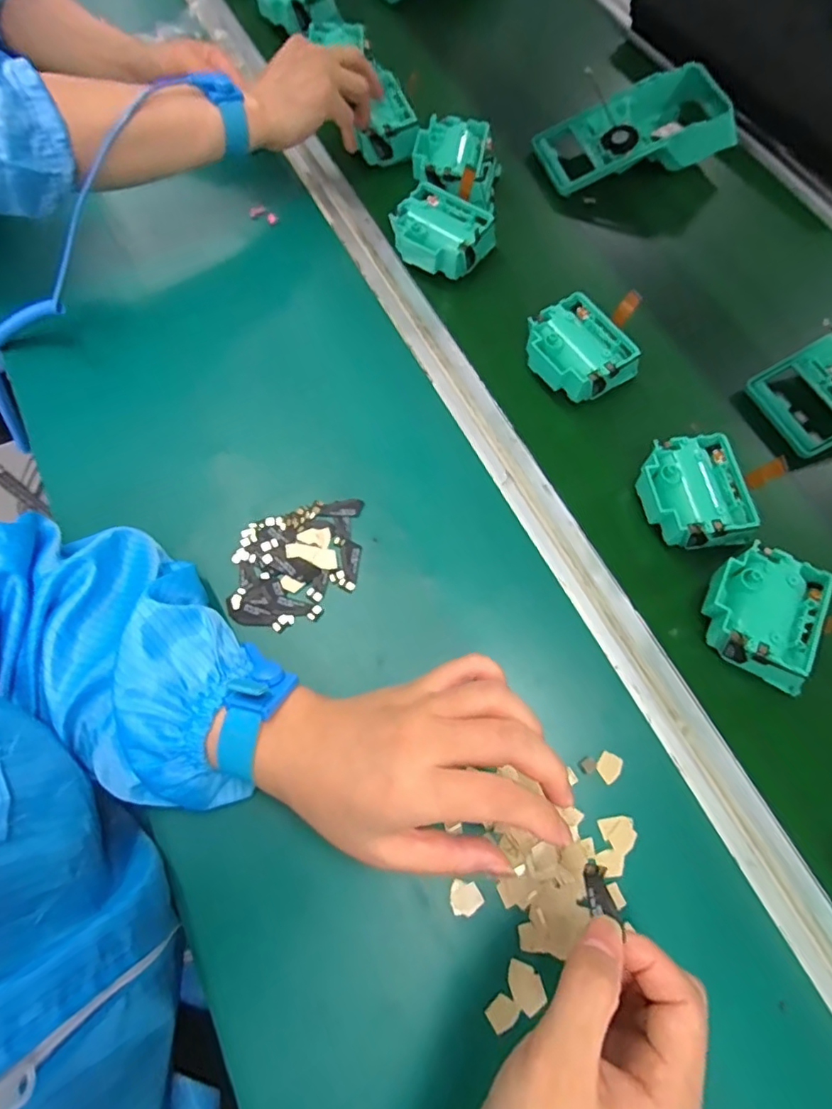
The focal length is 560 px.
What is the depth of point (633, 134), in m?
0.54
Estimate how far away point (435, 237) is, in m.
0.48
